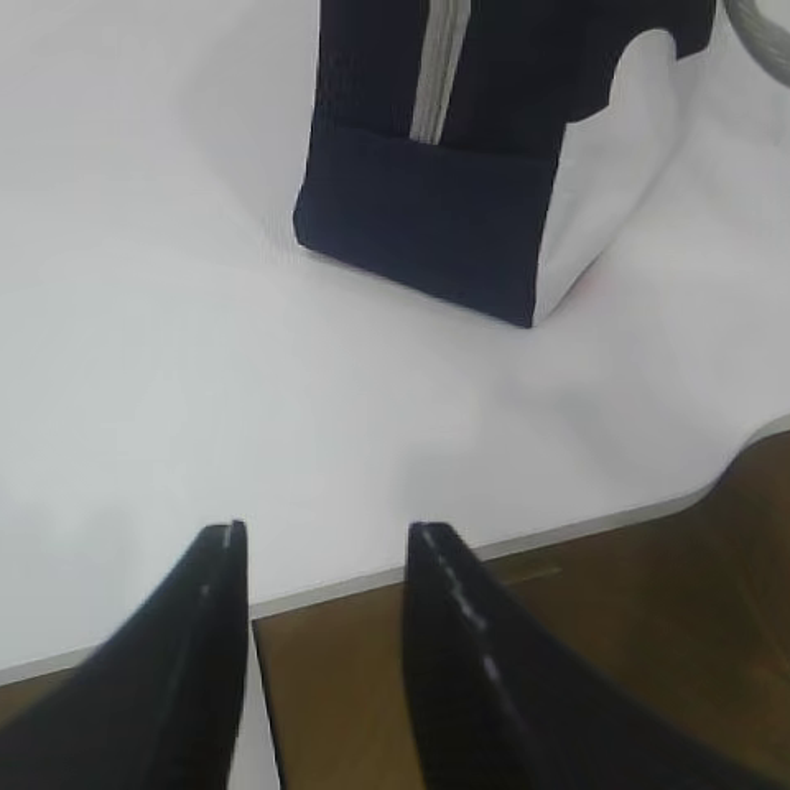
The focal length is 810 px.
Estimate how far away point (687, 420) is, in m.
0.36
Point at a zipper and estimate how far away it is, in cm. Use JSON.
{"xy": [448, 58], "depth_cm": 30.9}
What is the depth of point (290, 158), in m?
0.49
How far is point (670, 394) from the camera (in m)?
0.37
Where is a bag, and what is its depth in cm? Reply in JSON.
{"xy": [492, 135], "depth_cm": 32.6}
